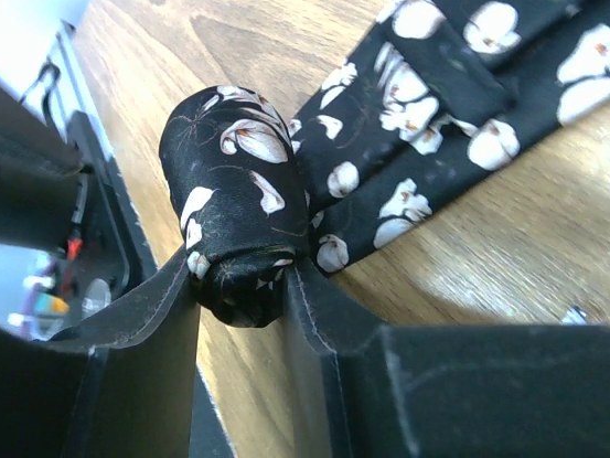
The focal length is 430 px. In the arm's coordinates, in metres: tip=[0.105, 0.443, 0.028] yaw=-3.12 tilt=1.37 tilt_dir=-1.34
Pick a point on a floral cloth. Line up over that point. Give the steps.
Floral cloth: at (484, 57)
Where the gripper would land: (275, 260)
Gap right in the picture: about 0.087 m
Gap up in the picture: about 0.031 m
Picture right, in the arm's axes = (cos(yaw), sin(yaw)) = (cos(-3.12), sin(-3.12)) = (-1.000, -0.022)
Picture up, in the arm's axes = (-sin(yaw), cos(yaw)) = (0.022, -1.000)
Move = gap right * picture right + gap up * picture up = 0.087 * (-1.000, -0.022) + 0.031 * (0.022, -1.000) = (-0.086, -0.033) m
Goal = tip + move = (0.105, 0.443) + (-0.086, -0.033) = (0.019, 0.410) m
Distance to move = sqrt((-0.086)^2 + (-0.033)^2) = 0.092 m
Lined up to begin with (within 0.02 m)? 0.092 >= 0.02, so no
